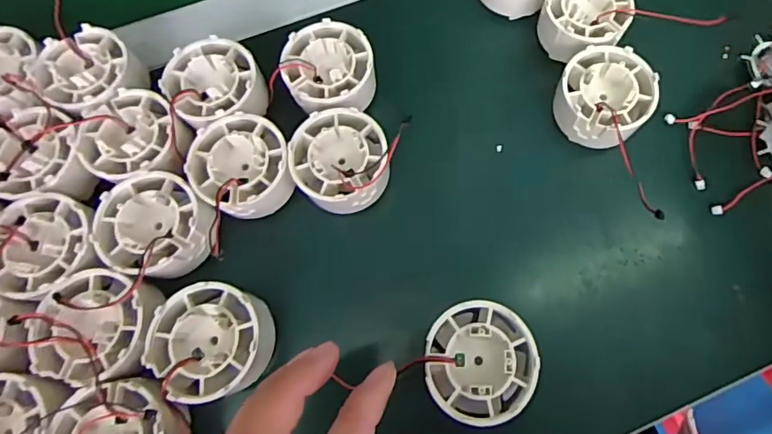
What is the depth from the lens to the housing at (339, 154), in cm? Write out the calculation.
Edges: (339, 107), (339, 214)
True size across the line of sight ≈ 6.0 cm
Size in pixels = 214 − 107 = 107 px
Focal length ≈ 530 px
Depth = focal length × true size / size in pixels = 530 × 6.0 / 107 = 29.7 cm
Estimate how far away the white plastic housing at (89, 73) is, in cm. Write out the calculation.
Edges: (36, 87), (130, 50)
True size across the line of sight ≈ 6.1 cm
Size in pixels = √((130 − 36)² + (87 − 50)²) = 101 px
Depth = focal length × true size / size in pixels = 530 × 6.1 / 101 = 32.0 cm
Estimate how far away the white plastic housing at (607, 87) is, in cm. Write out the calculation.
Edges: (553, 97), (659, 97)
True size across the line of sight ≈ 6.2 cm
Size in pixels = 659 − 553 = 106 px
Depth = focal length × true size / size in pixels = 530 × 6.2 / 106 = 31.0 cm
